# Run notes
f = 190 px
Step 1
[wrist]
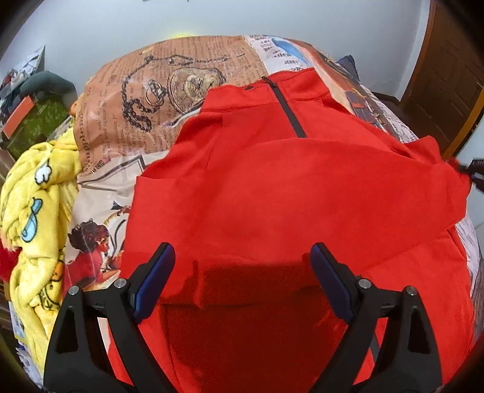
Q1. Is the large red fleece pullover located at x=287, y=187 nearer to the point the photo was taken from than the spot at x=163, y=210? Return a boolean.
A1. true

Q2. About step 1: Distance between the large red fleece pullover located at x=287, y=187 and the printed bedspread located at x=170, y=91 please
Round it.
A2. 30 cm

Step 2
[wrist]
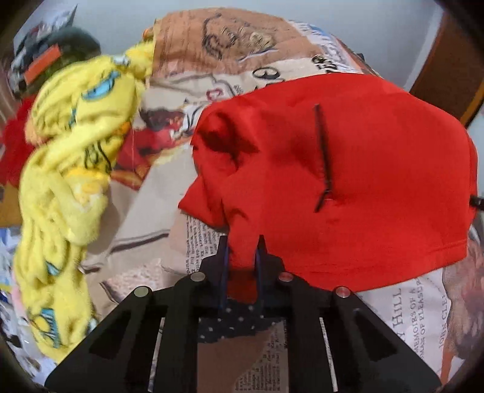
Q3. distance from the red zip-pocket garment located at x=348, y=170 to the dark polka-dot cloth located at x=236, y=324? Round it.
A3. 14 cm

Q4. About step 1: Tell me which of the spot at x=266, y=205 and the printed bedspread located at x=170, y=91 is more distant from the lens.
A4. the printed bedspread located at x=170, y=91

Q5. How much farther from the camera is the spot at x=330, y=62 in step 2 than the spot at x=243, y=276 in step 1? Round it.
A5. 15 cm

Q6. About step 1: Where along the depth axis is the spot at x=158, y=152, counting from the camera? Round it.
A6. 31 cm

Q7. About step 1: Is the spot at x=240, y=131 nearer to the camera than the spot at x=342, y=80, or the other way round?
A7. the spot at x=240, y=131

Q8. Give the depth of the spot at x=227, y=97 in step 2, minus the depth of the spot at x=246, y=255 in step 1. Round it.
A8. 19 cm

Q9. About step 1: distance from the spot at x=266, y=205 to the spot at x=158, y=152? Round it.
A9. 24 cm

